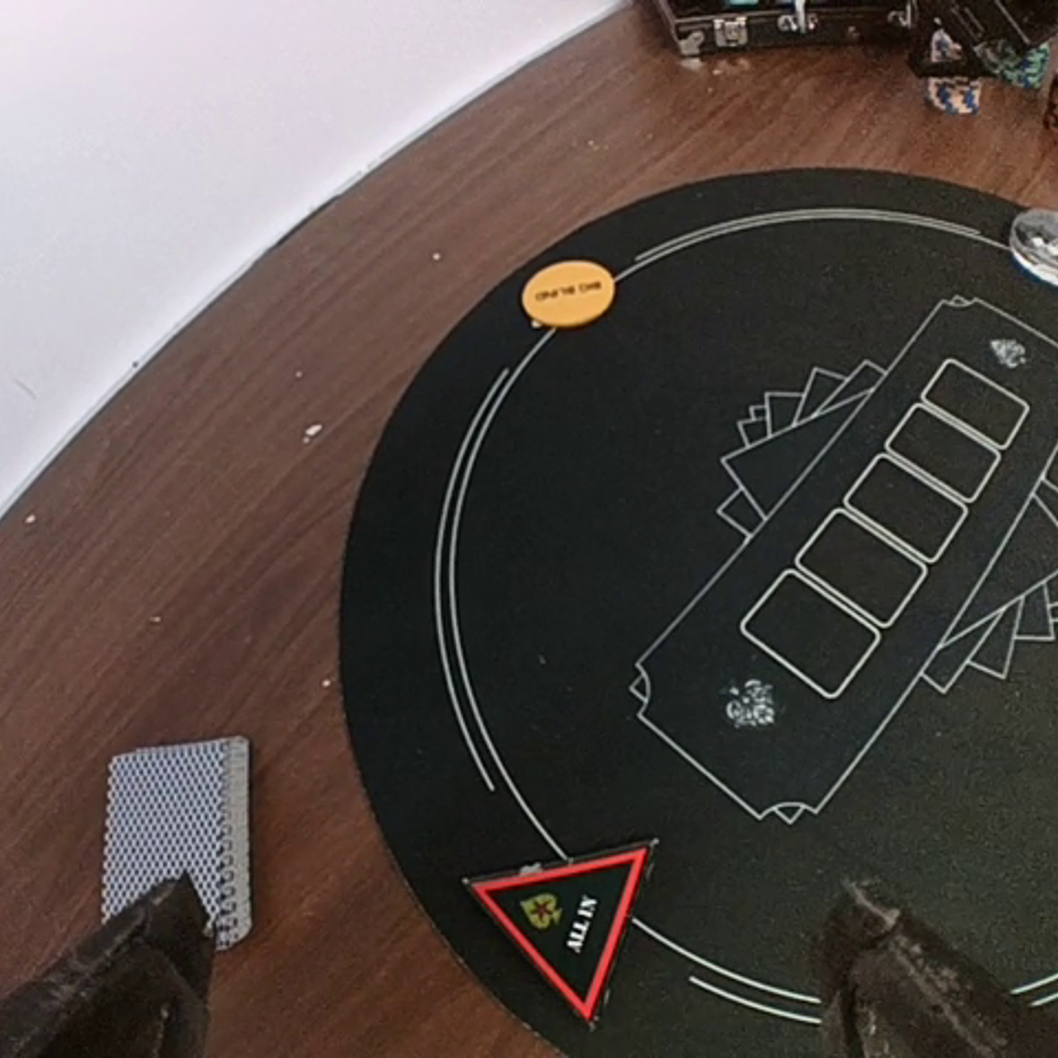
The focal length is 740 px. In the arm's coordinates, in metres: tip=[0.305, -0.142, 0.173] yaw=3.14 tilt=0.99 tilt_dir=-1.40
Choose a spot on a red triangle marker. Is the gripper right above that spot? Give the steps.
Red triangle marker: at (565, 913)
Spot straight below the gripper: (632, 945)
Error right in the picture ≈ -0.020 m
Error up in the picture ≈ 0.012 m
Picture right, in the arm's axes = (cos(yaw), sin(yaw)) = (cos(3.14), sin(3.14)) = (-1.000, 0.002)
Picture up, in the arm's axes = (-sin(yaw), cos(yaw)) = (-0.002, -1.000)
Move = error right · picture right + error up · picture up = -0.020 · (-1.000, 0.002) + 0.012 · (-0.002, -1.000) = (0.020, -0.012) m
New position = tip + move = (0.305, -0.142) + (0.020, -0.012) = (0.325, -0.154) m
Distance to move = √(0.020² + (-0.012)²) = 0.023 m
Lined up (within 0.02 m)? 0.023 ≥ 0.02, so no
